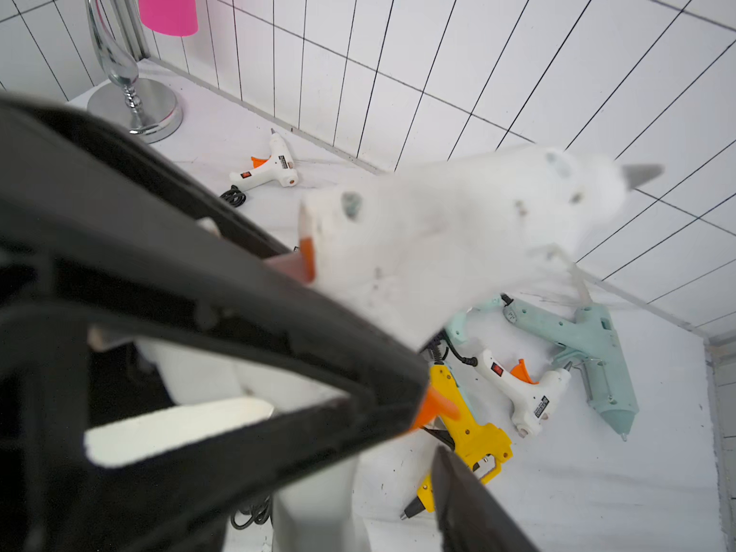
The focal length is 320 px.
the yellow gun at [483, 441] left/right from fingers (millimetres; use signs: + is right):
151
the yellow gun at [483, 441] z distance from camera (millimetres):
334
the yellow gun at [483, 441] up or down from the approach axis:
down
